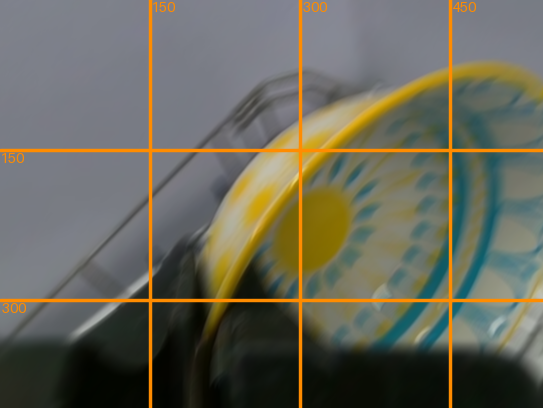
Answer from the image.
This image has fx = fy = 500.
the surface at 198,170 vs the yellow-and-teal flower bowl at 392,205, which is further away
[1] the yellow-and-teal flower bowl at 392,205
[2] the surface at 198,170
[2] the surface at 198,170
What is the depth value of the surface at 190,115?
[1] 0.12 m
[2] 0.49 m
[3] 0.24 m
[2] 0.49 m
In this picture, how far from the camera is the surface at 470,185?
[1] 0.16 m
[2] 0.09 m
[1] 0.16 m
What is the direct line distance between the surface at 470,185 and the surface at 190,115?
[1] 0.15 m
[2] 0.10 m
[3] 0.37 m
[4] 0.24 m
[3] 0.37 m
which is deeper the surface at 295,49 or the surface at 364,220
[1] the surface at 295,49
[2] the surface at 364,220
[1] the surface at 295,49
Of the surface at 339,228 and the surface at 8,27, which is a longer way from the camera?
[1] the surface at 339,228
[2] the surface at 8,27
[2] the surface at 8,27
